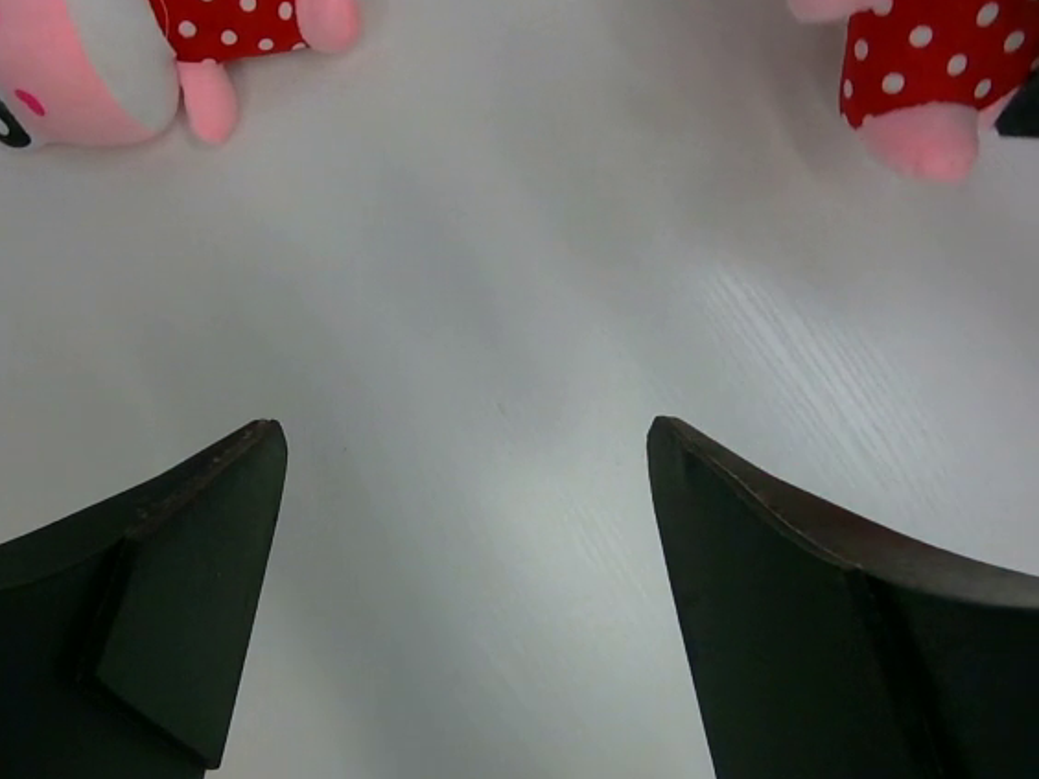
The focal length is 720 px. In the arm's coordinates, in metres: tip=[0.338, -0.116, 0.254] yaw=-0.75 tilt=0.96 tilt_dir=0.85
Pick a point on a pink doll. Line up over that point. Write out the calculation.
Pink doll: at (94, 23)
Going straight down, the gripper lands at: (489, 419)
Error right in the image ≈ -0.171 m
Error up in the image ≈ 0.178 m
Image right, in the arm's axes = (cos(yaw), sin(yaw)) = (cos(-0.75), sin(-0.75)) = (0.732, -0.682)
Image up, in the arm's axes = (-sin(yaw), cos(yaw)) = (0.682, 0.732)
Move = error right × image right + error up × image up = -0.171 × (0.732, -0.682) + 0.178 × (0.682, 0.732) = (-0.004, 0.247) m
New position = tip + move = (0.338, -0.116) + (-0.004, 0.247) = (0.334, 0.131) m
Length of the move = √((-0.004)² + 0.247²) = 0.247 m
Lined up to begin with (within 0.02 m)? 0.247 ≥ 0.02, so no
